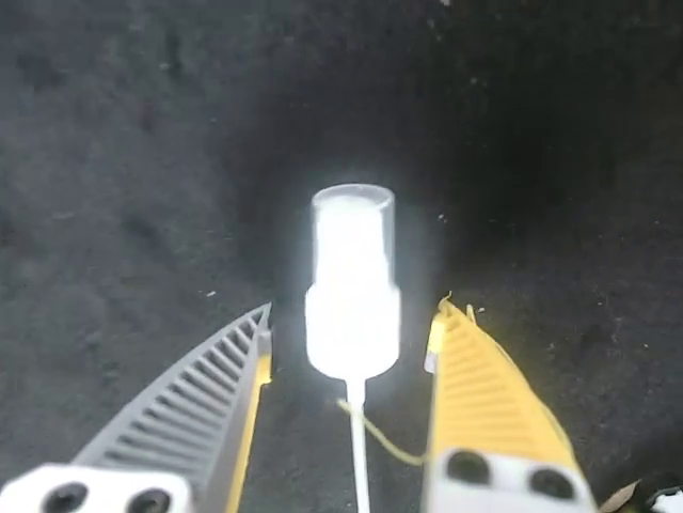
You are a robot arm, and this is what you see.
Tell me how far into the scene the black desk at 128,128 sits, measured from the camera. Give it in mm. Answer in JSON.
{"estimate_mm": 104}

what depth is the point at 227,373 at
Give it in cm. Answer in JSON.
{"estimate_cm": 10.3}

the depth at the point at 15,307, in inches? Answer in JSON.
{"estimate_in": 4.9}

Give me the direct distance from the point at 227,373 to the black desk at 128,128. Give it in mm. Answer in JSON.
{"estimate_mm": 56}

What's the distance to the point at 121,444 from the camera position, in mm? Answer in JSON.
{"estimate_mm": 83}

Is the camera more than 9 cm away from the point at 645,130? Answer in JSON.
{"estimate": true}

